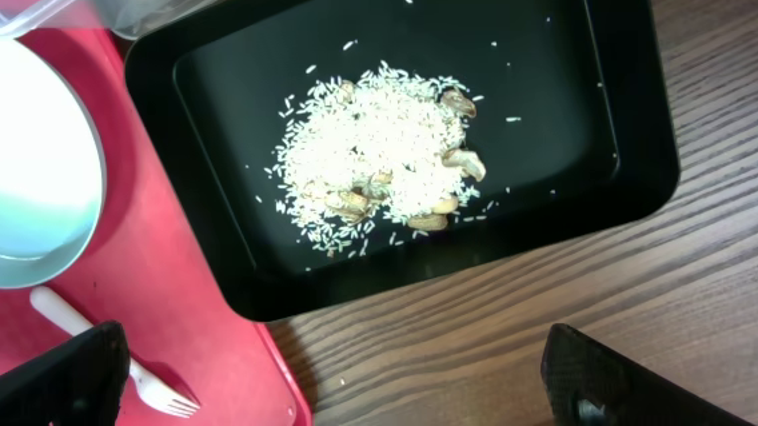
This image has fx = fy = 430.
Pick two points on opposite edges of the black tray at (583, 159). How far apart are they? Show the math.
Actual span ≈ 27.1 cm
Edges: (167, 173), (655, 40)
Span in the image = √((655 − 167)² + (173 − 40)²) = 506 px
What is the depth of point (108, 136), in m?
0.294
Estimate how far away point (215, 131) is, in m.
0.284
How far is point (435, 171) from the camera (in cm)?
27.2
